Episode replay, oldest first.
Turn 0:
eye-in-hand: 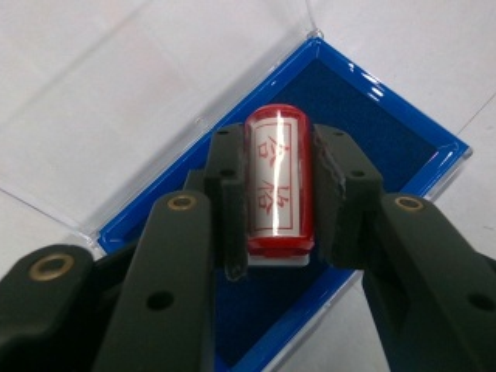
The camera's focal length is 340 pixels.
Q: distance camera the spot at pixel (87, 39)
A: Looks like 7.4 inches.
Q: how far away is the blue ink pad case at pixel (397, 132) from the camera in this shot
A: The blue ink pad case at pixel (397, 132) sits about 5.4 inches away.
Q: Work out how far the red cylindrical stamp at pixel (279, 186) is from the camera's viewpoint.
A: That's 4.0 inches.
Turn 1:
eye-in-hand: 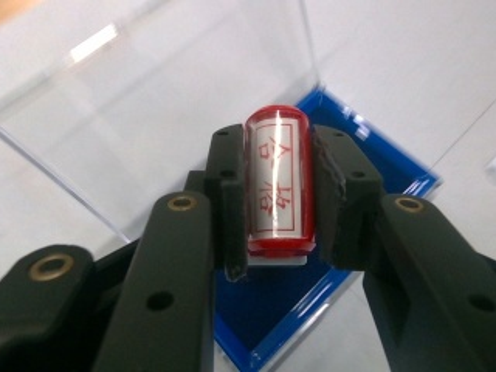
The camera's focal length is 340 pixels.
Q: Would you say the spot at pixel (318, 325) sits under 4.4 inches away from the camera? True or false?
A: False.
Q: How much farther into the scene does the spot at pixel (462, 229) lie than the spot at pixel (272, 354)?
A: by 1.1 inches
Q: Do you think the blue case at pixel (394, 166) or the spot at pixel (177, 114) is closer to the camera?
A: The blue case at pixel (394, 166), it seems.
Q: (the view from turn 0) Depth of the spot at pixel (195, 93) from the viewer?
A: Approximately 6.7 inches.
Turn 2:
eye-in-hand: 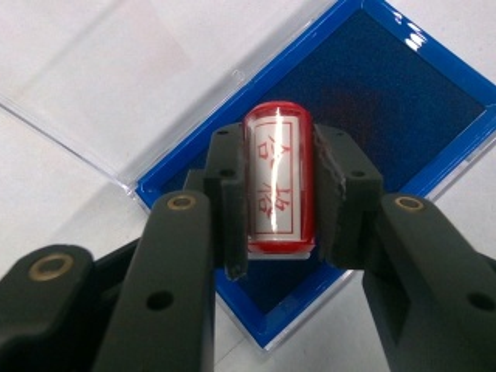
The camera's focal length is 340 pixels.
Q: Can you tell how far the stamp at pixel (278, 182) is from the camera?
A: Close to 4.0 inches.
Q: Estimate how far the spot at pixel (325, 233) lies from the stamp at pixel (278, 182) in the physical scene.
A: I get 0.8 inches.
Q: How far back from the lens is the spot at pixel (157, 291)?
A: It's about 2.2 inches away.
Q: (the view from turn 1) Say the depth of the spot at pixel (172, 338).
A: Depth: 1.9 inches.
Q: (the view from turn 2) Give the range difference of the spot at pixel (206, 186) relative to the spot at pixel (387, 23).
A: About -2.1 inches.
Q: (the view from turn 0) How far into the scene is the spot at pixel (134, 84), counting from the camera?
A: 7.0 inches from the camera.
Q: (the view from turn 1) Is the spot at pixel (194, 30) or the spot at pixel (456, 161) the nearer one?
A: I'd say the spot at pixel (456, 161).
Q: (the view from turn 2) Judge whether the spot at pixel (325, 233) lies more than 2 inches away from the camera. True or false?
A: True.
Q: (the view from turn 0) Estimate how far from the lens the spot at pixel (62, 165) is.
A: 6.6 inches, roughly.
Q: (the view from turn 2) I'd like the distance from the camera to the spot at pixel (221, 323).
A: That's 5.5 inches.
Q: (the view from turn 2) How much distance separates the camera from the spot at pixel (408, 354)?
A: 2.5 inches.
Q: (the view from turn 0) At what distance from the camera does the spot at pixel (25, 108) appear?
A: The camera is 7.1 inches from the spot at pixel (25, 108).
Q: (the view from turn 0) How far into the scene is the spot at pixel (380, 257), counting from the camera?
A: 3.1 inches or so.
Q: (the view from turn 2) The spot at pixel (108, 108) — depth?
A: Looks like 6.6 inches.
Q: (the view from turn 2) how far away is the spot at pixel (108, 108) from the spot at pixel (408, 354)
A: Looks like 6.3 inches.
